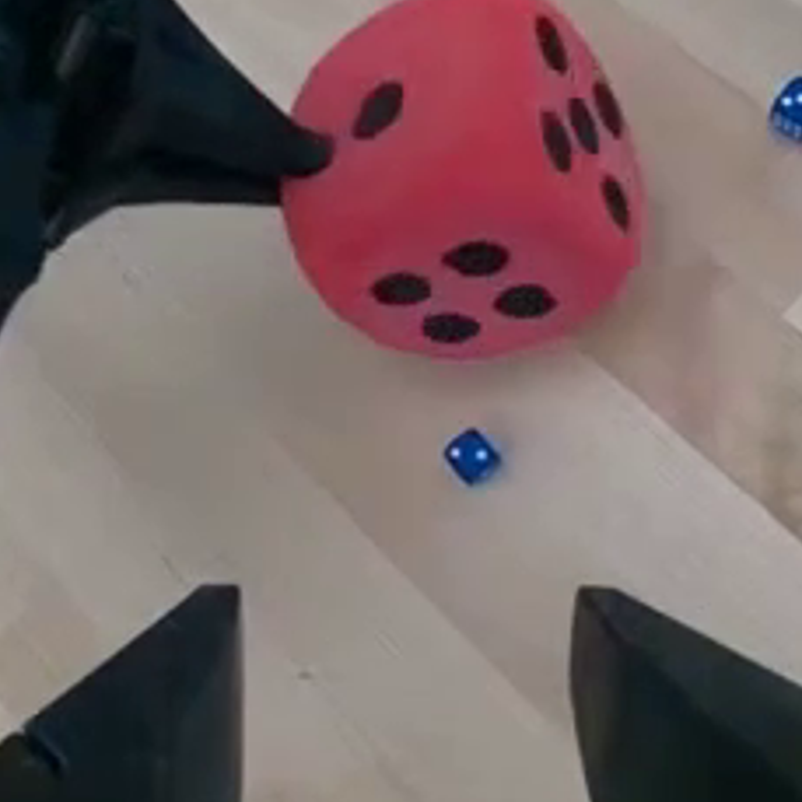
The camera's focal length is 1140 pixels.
### Please work out how wide the red die at pixel 471,215 is.
(1) 190 mm
(2) 639 mm
(3) 104 mm
(4) 349 mm
(3) 104 mm

### Compute the depth of the red die at pixel 471,215 in camera coordinates.
(1) 491 mm
(2) 811 mm
(3) 297 mm
(3) 297 mm

